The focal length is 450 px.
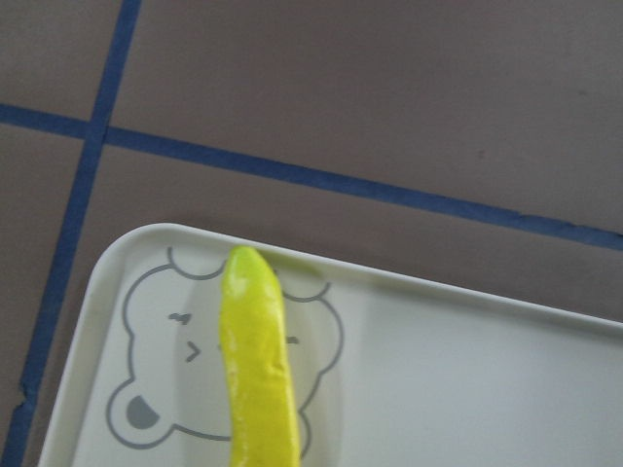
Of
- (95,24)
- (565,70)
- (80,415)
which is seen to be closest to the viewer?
(80,415)

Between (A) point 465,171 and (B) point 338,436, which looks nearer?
(B) point 338,436

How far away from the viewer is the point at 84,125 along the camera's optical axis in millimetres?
236

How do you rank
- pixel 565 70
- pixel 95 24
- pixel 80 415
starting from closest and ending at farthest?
pixel 80 415 < pixel 95 24 < pixel 565 70

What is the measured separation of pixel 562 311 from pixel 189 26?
0.253 metres

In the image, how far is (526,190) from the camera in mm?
255

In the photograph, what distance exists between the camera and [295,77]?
0.815 ft

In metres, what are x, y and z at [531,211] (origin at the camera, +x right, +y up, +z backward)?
(0.123, 0.014, -0.254)

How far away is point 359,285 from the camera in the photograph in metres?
0.240

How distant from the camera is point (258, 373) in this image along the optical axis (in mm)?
200

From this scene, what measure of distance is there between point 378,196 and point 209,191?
0.297 ft

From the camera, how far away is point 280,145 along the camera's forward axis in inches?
9.63

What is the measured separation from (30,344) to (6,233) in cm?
5.8

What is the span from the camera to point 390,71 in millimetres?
253

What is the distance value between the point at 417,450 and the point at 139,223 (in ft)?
0.611

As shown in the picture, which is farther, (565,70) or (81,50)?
(565,70)

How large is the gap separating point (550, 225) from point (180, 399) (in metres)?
0.220

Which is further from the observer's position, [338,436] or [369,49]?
[369,49]

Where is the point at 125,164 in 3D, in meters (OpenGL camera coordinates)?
(-0.097, 0.037, -0.236)

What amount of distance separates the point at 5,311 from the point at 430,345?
21.7 centimetres

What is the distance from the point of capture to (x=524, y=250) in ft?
0.826

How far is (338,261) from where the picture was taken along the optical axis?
0.235 m

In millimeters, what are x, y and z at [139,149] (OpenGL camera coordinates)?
(-90, 46, -238)
